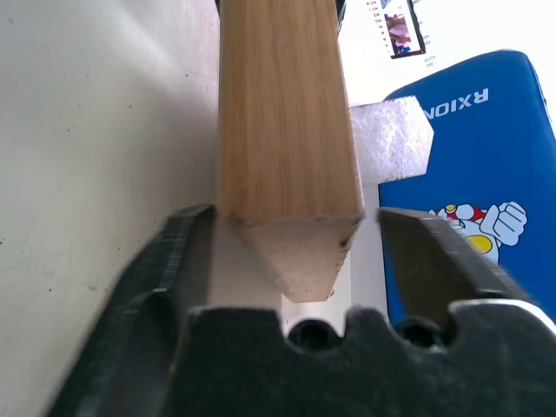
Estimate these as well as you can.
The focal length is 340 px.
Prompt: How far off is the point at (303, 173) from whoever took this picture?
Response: 7.5 cm

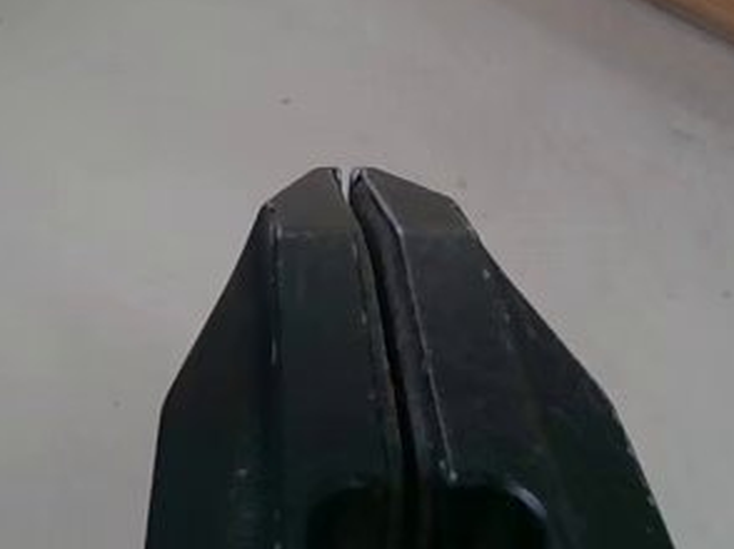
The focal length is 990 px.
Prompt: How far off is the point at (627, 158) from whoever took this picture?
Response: 21.2 cm

